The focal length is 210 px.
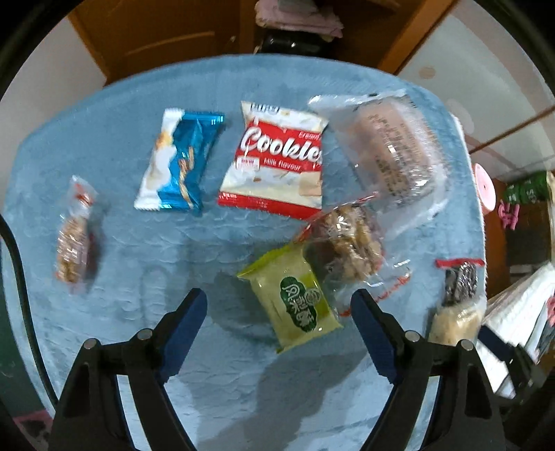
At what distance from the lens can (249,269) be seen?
130mm

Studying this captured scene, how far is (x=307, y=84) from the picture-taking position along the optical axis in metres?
0.154

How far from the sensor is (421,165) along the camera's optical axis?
0.388ft

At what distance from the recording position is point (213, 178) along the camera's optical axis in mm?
138

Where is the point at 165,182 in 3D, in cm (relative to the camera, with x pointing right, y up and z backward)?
(-7.1, 3.4, -12.2)

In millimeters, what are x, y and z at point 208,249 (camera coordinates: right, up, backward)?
(-44, -10, -134)

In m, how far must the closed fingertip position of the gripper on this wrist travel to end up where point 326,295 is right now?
0.034

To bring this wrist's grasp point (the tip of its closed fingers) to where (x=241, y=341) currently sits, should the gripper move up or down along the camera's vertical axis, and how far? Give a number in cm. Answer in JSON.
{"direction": "down", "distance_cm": 3.8}

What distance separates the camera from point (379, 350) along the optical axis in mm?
72

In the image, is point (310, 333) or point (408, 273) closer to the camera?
point (310, 333)

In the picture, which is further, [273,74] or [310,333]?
[273,74]

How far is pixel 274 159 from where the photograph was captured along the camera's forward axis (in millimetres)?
134

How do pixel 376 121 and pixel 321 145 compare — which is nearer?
pixel 376 121

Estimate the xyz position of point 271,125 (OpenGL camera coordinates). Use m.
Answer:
(-0.003, 0.075, -0.133)

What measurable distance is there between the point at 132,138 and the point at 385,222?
0.688 feet

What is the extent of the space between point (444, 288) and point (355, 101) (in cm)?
18.5

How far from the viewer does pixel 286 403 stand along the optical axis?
130mm

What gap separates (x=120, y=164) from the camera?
132 millimetres

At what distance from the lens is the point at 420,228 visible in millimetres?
153

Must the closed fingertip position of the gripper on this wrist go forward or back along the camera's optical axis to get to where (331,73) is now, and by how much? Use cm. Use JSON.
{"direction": "forward", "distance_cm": 2.9}

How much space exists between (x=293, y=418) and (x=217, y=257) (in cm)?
14.8

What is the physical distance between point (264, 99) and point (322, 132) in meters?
0.056

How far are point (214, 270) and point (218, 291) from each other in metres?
0.014

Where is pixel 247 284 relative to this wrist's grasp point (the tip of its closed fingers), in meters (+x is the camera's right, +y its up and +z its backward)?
(-0.018, 0.002, -0.005)

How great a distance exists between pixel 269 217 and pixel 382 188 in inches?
3.21
